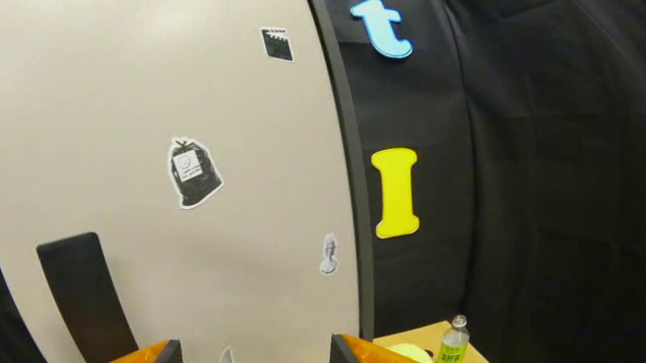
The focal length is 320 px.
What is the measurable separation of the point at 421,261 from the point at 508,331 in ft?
1.65

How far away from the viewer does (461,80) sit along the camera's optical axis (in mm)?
1134

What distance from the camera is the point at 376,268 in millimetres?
1092

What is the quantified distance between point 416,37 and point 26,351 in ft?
5.99

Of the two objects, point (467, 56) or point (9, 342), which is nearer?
point (9, 342)

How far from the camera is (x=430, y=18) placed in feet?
3.62

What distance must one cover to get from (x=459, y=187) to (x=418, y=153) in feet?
0.76

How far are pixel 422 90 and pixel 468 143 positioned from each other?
286mm

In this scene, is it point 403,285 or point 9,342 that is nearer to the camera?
point 9,342

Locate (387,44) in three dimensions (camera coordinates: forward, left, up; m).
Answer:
(1.044, -0.251, 0.551)

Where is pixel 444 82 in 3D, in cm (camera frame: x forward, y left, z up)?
(111.2, -46.9, 42.5)

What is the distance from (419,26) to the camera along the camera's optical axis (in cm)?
108.7

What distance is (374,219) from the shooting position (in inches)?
42.28

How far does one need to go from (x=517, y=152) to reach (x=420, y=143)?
1.184ft

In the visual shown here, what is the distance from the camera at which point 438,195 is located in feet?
3.69

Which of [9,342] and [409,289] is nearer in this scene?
[9,342]

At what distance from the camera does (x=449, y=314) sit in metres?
1.18

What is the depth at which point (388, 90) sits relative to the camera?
41.59 inches

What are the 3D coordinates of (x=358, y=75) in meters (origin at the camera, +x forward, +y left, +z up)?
(1.026, -0.130, 0.402)

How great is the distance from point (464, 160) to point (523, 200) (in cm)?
28.6

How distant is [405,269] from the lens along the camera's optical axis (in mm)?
1119
